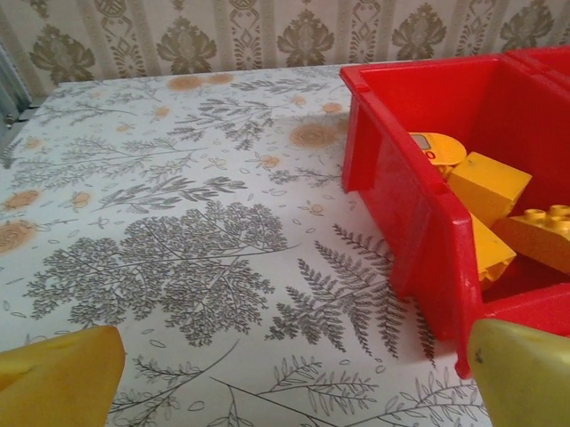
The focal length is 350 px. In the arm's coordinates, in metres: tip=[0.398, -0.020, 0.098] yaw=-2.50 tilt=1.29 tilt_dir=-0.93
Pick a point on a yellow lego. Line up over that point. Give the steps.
Yellow lego: at (537, 235)
Going straight down, the gripper lands: below the picture
Error right in the picture ~ 0.130 m
Error up in the picture ~ 0.080 m
Picture right, in the arm's axes = (cos(yaw), sin(yaw)) = (cos(-2.50), sin(-2.50)) = (-0.801, -0.598)
Picture up, in the arm's axes = (-sin(yaw), cos(yaw)) = (0.598, -0.801)
Move = error right * picture right + error up * picture up = 0.130 * (-0.801, -0.598) + 0.080 * (0.598, -0.801) = (-0.056, -0.142) m
New position = tip + move = (0.398, -0.020) + (-0.056, -0.142) = (0.342, -0.162) m
Distance to move = sqrt((-0.056)**2 + (-0.142)**2) = 0.153 m
Lined up already (within 0.02 m)? 0.153 >= 0.02, so no
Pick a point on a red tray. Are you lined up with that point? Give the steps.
Red tray: at (487, 101)
Going straight down, the gripper lands: below the picture
Error right in the picture ~ 0.142 m
Error up in the picture ~ 0.190 m
Picture right, in the arm's axes = (cos(yaw), sin(yaw)) = (cos(-2.50), sin(-2.50)) = (-0.801, -0.598)
Picture up, in the arm's axes = (-sin(yaw), cos(yaw)) = (0.598, -0.801)
Move = error right * picture right + error up * picture up = 0.142 * (-0.801, -0.598) + 0.190 * (0.598, -0.801) = (0.000, -0.237) m
New position = tip + move = (0.398, -0.020) + (0.000, -0.237) = (0.398, -0.257) m
Distance to move = sqrt(0.000**2 + (-0.237)**2) = 0.237 m
Lined up (within 0.02 m)? 0.237 >= 0.02, so no
